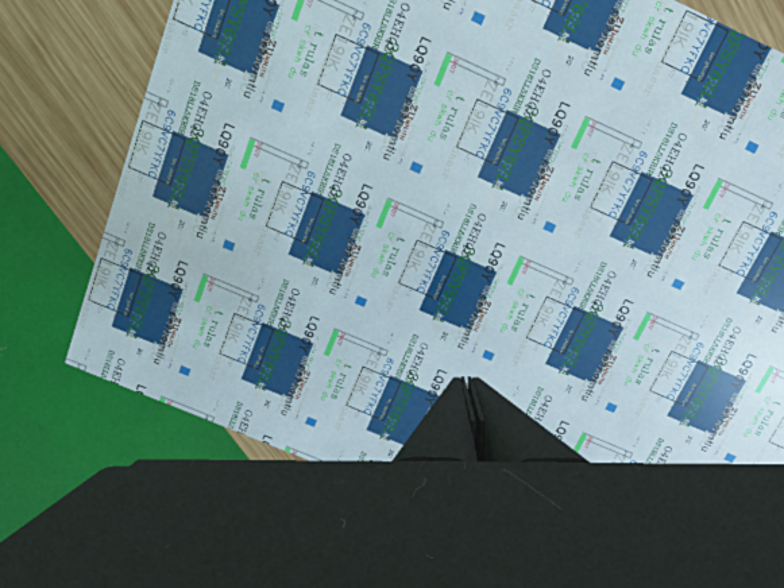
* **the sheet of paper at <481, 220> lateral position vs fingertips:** Right 1.0 centimeters.
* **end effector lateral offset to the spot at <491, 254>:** Right 1.4 centimeters.
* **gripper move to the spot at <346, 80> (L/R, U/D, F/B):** Left 3.9 centimeters, up 9.9 centimeters and forward 5.3 centimeters.
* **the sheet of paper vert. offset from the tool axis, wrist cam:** Up 5.0 centimeters.
